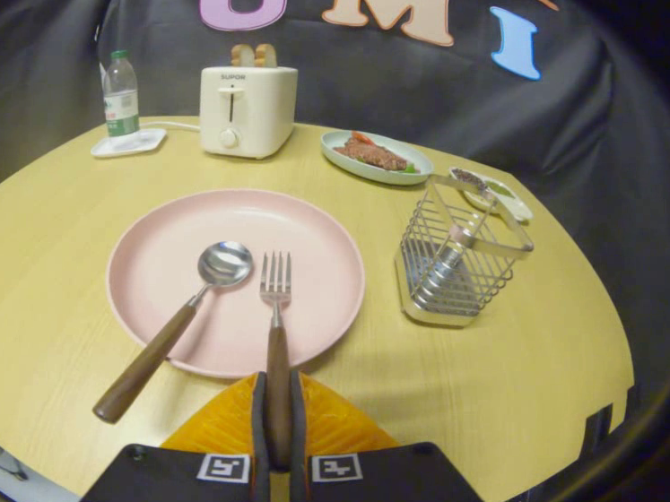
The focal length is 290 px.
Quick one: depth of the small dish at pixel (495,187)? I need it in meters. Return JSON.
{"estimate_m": 0.549}

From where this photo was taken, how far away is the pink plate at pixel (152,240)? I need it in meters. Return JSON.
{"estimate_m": 0.231}

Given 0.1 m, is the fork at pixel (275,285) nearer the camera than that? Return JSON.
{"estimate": false}

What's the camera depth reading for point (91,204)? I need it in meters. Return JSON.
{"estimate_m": 0.272}

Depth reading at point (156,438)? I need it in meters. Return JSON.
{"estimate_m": 0.117}

